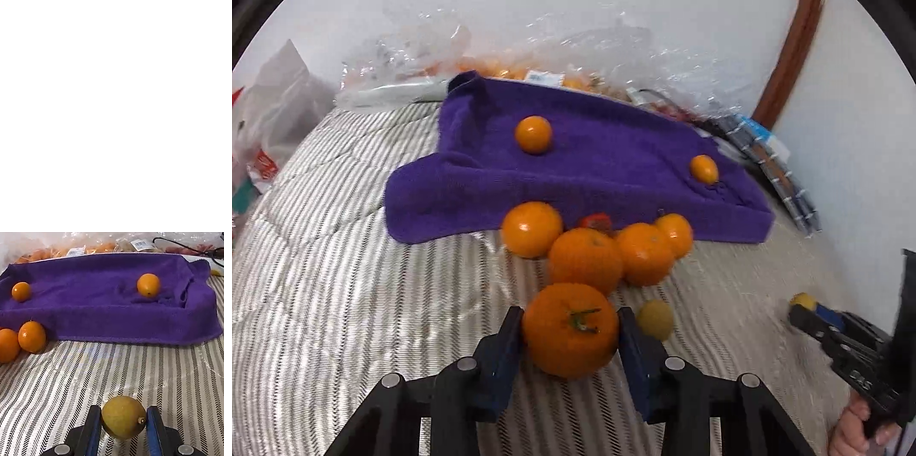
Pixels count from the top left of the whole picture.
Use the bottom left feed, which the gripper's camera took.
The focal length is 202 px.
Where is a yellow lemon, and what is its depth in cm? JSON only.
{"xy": [122, 421], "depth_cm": 10.0}
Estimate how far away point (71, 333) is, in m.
0.209
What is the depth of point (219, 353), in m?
0.186
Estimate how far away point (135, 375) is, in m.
0.175
